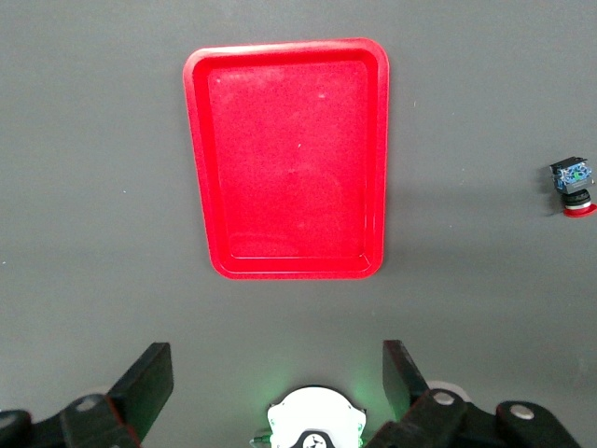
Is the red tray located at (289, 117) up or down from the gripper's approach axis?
Up
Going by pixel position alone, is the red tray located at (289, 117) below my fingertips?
Nope
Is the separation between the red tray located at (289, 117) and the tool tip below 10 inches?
Nope
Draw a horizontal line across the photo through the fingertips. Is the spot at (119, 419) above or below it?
Below
